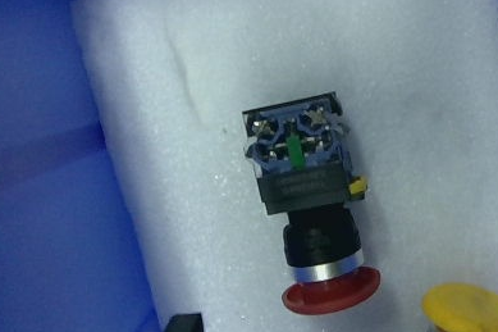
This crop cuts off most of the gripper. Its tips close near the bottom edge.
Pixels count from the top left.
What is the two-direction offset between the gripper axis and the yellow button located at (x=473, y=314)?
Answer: To center the yellow button located at (x=473, y=314) on the tool axis, the gripper moves 3.9 cm right and 2.6 cm down.
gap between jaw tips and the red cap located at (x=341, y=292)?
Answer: 5.8 cm in a straight line.
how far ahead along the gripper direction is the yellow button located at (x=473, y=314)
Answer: About 6.1 cm.
